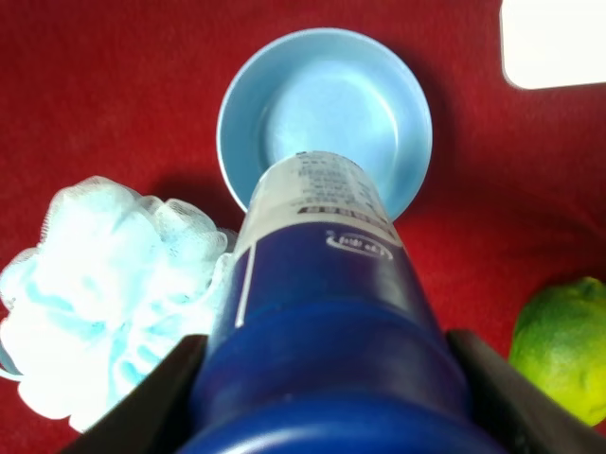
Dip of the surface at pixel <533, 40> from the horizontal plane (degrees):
2°
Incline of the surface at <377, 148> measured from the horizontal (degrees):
9°
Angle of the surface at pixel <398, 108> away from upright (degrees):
17°
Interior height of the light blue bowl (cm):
5 centimeters
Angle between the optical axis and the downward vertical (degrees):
7°
